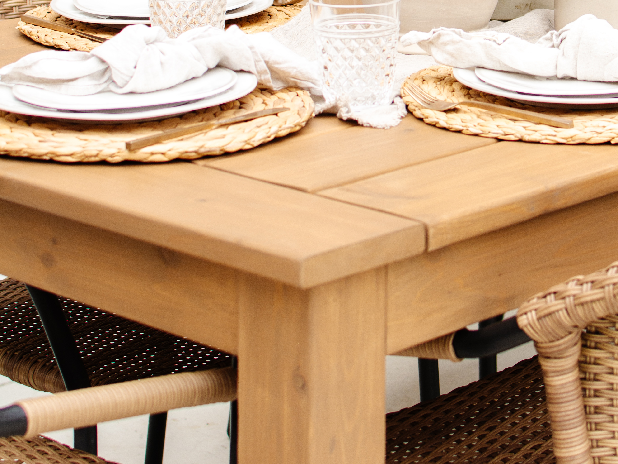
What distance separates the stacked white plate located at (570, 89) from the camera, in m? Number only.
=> 2.29
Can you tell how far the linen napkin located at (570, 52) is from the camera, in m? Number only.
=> 2.31
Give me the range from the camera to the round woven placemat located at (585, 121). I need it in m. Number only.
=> 2.25
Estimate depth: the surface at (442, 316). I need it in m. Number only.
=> 2.06
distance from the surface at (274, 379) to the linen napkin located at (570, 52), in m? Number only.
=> 0.54
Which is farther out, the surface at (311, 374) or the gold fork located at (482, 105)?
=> gold fork located at (482, 105)
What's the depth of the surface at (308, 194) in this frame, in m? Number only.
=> 2.04
